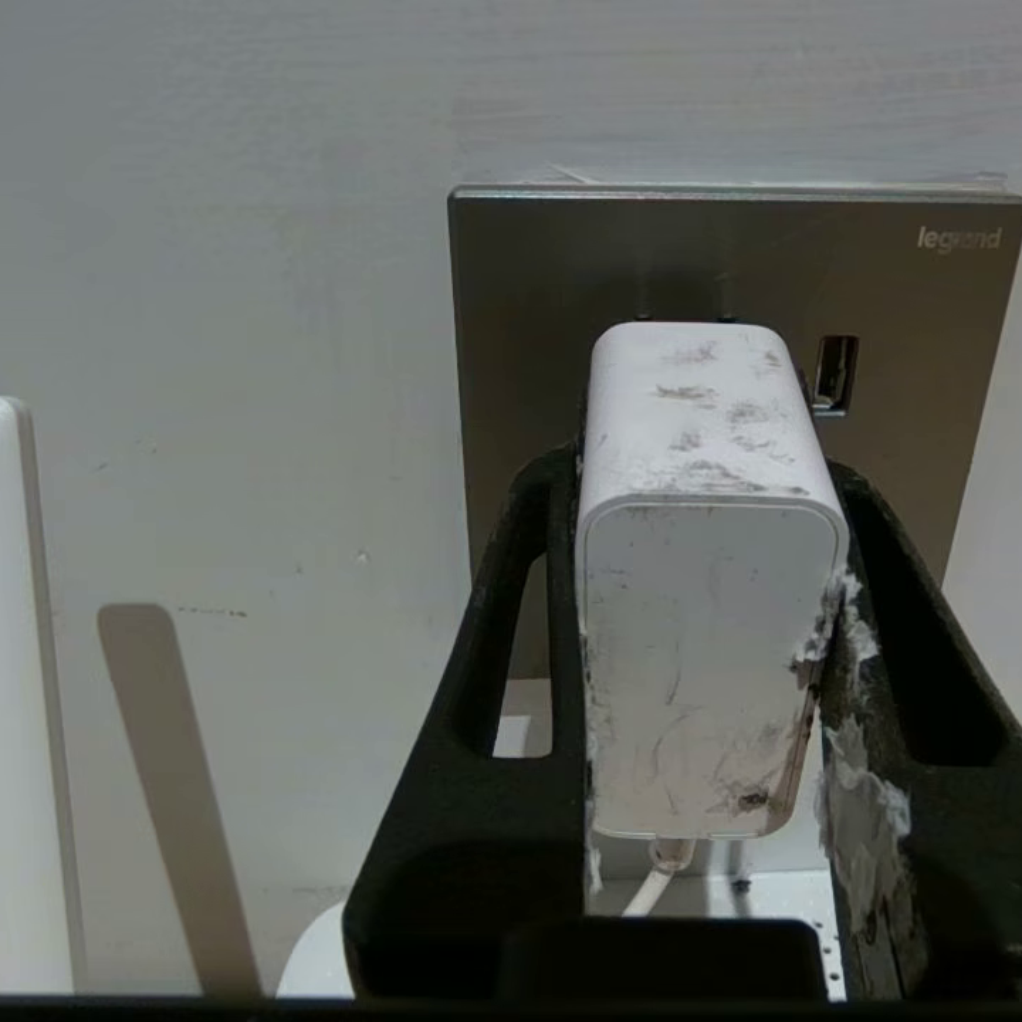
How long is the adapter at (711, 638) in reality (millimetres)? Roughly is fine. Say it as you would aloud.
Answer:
sixty-two millimetres
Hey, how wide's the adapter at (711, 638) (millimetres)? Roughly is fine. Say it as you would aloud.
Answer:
twenty-five millimetres
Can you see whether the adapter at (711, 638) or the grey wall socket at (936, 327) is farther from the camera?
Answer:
the grey wall socket
